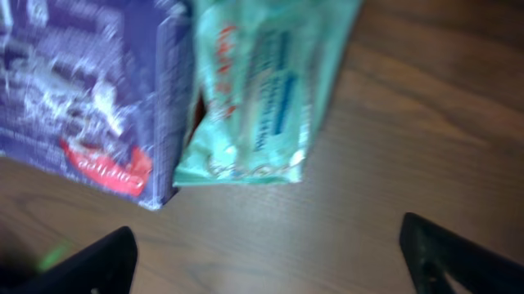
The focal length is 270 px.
the purple packet ahead of fingertips along the gripper's axis - 2.0 inches
the purple packet offset left or right of the jaws - left 2.9 inches
the purple packet vertical offset from gripper line, tool frame - up 2.3 inches
